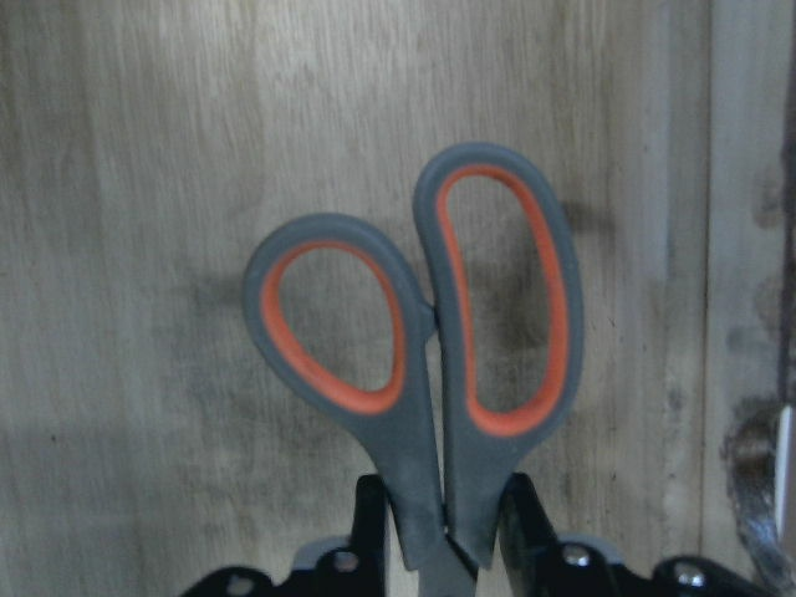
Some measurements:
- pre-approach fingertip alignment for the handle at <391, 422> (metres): left: 0.014, up: 0.032
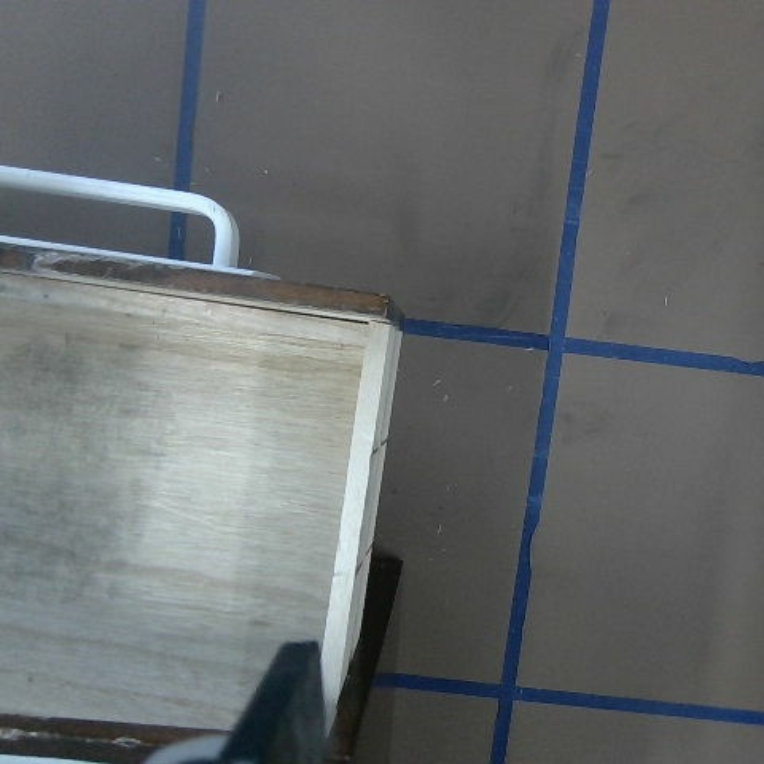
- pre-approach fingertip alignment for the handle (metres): left: 0.222, up: 0.131
